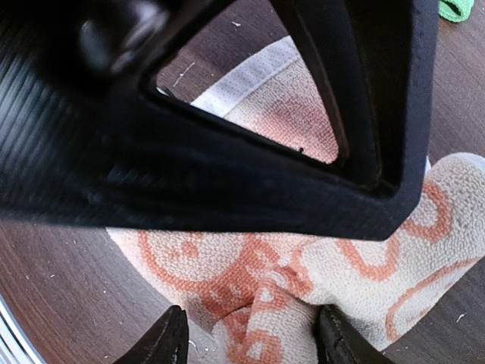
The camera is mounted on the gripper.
**Say how far the tool tip is from the pinkish-beige towel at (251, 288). Measure in centimetres. Return JSON.**
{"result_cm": 1.3}

